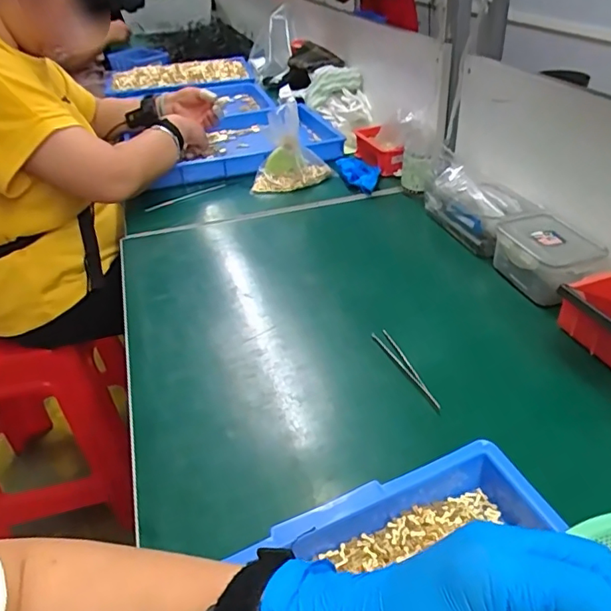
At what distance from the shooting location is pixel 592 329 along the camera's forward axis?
21.10 inches

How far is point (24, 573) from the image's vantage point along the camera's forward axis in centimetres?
29.6

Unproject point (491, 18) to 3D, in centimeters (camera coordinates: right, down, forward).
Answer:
(27.0, -41.5, 72.5)

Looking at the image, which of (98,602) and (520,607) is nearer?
(520,607)

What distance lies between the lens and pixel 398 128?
0.92 meters

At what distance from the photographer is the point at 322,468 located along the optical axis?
45.7 cm

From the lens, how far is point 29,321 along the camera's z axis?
94.6 cm

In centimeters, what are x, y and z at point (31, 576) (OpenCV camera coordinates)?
(-15.3, 15.1, 29.5)

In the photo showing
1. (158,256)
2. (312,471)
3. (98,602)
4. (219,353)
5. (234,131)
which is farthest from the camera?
(234,131)

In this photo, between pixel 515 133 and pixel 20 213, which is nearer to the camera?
pixel 515 133

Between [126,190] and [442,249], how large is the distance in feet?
1.73

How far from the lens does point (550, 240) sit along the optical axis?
0.63 metres

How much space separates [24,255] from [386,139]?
0.69 m

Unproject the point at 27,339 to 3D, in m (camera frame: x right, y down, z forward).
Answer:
(-0.553, 0.068, 1.042)

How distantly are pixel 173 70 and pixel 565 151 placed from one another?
1.26 meters

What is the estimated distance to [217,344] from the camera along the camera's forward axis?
599 mm

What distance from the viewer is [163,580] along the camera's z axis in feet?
0.91

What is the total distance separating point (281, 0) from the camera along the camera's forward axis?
1.44 metres

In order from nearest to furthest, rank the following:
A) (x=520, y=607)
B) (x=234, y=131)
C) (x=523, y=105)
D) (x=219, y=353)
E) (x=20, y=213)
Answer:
(x=520, y=607), (x=219, y=353), (x=523, y=105), (x=20, y=213), (x=234, y=131)

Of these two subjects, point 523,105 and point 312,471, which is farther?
point 523,105

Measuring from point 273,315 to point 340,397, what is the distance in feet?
0.54

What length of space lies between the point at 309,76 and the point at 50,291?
0.75m

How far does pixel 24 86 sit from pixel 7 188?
16.0 centimetres
